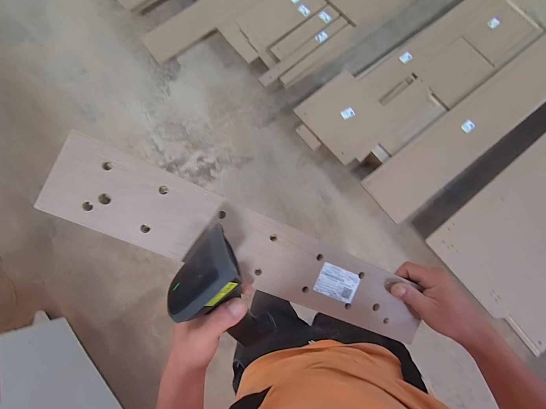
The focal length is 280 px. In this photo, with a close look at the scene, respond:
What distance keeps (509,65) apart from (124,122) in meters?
2.217

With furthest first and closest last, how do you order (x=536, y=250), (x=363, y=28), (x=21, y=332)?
1. (x=363, y=28)
2. (x=536, y=250)
3. (x=21, y=332)

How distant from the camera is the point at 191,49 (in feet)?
5.136

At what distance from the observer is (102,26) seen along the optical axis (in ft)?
4.915

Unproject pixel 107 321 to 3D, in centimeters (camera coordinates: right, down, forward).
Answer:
(-82.6, 58.5, 137.5)

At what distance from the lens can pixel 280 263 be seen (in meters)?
0.341

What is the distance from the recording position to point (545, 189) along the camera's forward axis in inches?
51.47

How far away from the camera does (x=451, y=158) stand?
1.426 meters

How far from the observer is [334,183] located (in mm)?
1448

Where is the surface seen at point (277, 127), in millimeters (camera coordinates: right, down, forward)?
(23, -419, 1506)

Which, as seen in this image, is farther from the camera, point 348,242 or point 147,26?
point 147,26

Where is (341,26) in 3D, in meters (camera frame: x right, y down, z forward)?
(0.368, -0.956, 1.483)

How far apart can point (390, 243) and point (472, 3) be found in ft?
4.466

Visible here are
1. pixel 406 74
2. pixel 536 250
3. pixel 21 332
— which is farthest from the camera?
pixel 406 74

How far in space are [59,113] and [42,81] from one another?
18.2cm

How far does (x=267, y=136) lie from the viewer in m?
1.496

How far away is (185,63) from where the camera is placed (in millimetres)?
1552

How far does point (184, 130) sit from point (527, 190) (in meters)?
1.737

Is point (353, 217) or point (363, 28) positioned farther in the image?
point (363, 28)

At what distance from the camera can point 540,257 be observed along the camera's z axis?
4.078 ft

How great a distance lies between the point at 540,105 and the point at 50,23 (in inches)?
106.14

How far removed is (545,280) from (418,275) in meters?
1.345

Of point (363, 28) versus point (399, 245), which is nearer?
point (399, 245)
